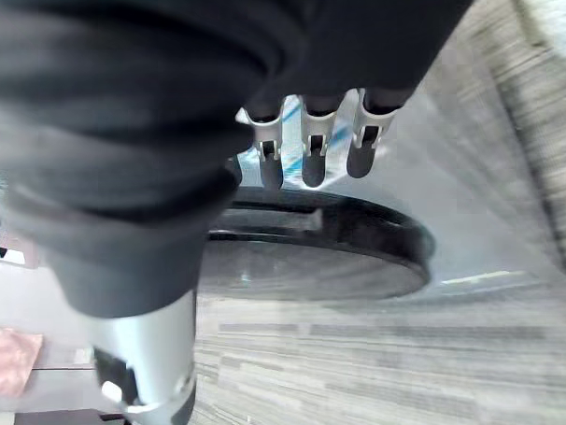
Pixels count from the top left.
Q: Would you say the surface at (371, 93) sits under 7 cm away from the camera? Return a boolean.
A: False
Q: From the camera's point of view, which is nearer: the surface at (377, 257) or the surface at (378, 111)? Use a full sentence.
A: Of the surface at (377, 257) and the surface at (378, 111), the shallower in depth is the surface at (378, 111).
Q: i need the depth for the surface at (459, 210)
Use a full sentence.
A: In camera coordinates, the surface at (459, 210) has a depth of 28.8 cm.
